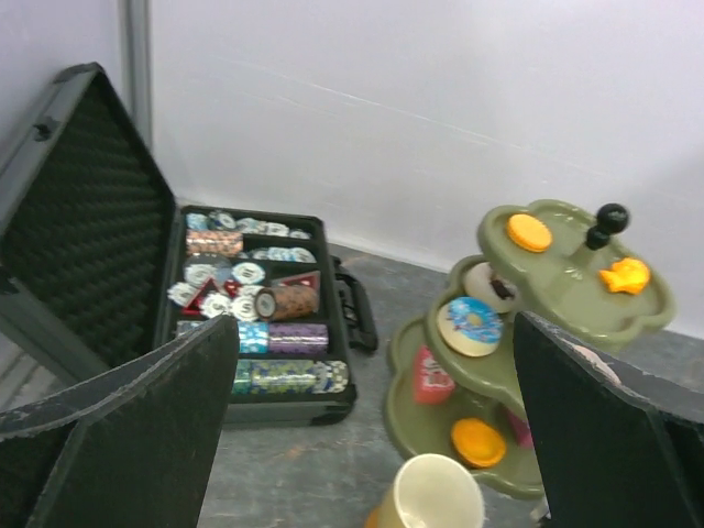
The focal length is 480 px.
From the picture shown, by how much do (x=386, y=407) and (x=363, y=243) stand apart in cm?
31.8

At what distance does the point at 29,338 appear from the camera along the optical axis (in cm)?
36.5

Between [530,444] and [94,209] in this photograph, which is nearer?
[94,209]

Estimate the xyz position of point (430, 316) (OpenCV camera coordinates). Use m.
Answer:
(0.085, 0.056, 0.507)

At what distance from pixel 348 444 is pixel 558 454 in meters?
0.454

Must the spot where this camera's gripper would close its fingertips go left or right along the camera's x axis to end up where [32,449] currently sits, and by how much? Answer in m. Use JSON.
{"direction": "left", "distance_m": 0.048}

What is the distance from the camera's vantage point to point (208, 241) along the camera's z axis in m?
0.630

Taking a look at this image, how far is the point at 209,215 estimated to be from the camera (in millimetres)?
683

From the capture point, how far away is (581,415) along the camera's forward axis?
0.096 m

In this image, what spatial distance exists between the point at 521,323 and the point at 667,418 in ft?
0.230

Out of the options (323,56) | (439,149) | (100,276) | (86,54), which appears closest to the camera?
(100,276)

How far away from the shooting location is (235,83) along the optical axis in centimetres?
68.0

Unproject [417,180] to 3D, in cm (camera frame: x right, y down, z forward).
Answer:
(10.3, -13.0, 74.1)

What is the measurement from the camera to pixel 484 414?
1.962 feet

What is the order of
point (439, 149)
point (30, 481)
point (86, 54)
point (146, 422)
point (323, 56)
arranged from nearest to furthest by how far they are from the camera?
point (30, 481)
point (146, 422)
point (86, 54)
point (323, 56)
point (439, 149)

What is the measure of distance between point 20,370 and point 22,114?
26.9 centimetres

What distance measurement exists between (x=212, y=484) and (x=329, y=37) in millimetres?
545

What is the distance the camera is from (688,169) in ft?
2.207

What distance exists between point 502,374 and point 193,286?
0.367 m

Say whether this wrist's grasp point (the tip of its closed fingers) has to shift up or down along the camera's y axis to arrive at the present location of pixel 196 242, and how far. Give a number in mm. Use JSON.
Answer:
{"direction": "up", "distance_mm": 47}

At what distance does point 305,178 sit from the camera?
762 millimetres

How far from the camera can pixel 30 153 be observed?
15.77 inches

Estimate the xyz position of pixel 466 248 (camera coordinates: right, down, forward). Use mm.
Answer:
(198, -27, 807)

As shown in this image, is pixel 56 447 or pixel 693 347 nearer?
pixel 56 447

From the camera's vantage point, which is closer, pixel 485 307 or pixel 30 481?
pixel 30 481

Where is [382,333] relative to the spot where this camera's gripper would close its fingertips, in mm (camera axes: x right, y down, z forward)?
(37, 79, 522)

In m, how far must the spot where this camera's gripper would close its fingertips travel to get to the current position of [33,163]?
0.364
